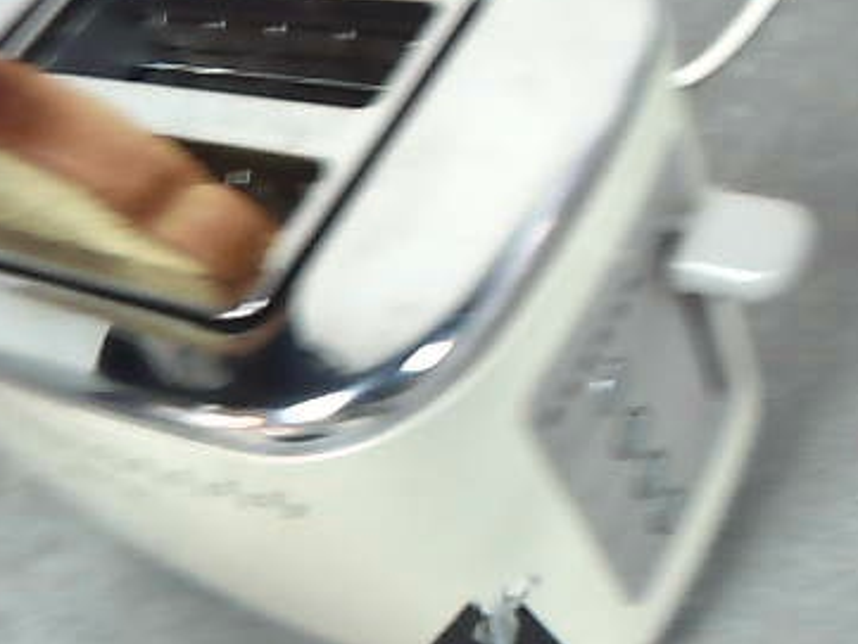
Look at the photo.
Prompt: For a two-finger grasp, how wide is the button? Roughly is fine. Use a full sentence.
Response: The span of the button from edge to edge is 30mm.

